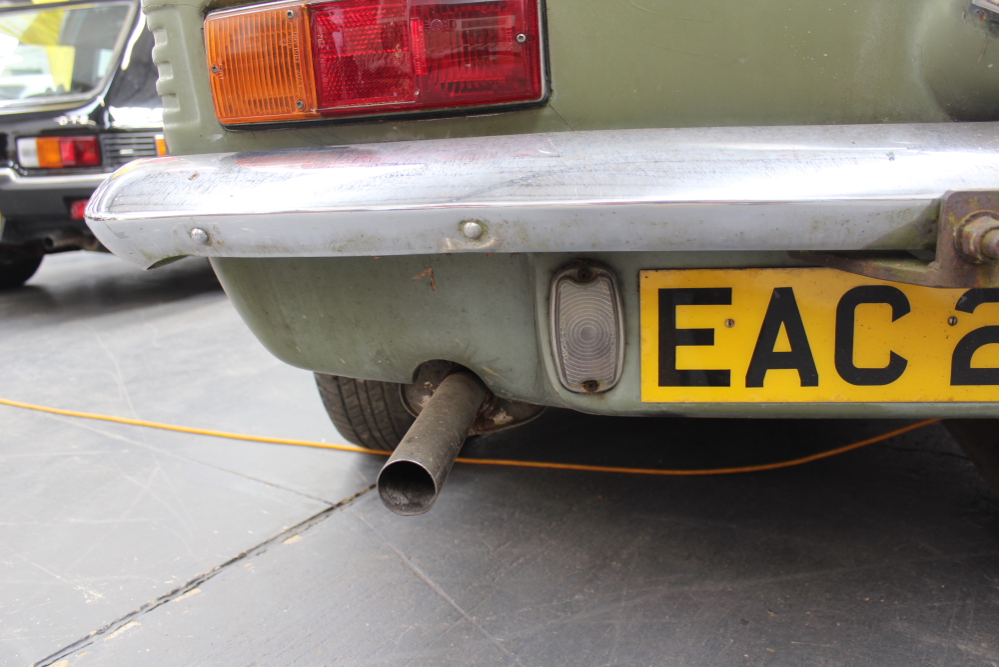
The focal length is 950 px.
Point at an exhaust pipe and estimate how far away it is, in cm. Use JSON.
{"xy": [431, 446], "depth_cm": 78.4}
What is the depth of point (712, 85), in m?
0.753
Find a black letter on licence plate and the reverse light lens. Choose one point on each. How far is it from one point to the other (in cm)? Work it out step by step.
Black letter on licence plate: pixel (769, 341), depth ≈ 76.7 cm
Reverse light lens: pixel (587, 329), depth ≈ 78.7 cm
Gap in the image plane ≈ 14.5 cm
Depth gap = 78.7 - 76.7 = 2.0 cm
Straight-line distance = sqrt(gap in the image plane^2 + depth gap^2) = sqrt(14.5^2 + 2.0^2) = 14.6 cm
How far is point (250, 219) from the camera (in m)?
0.744
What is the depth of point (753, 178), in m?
0.686
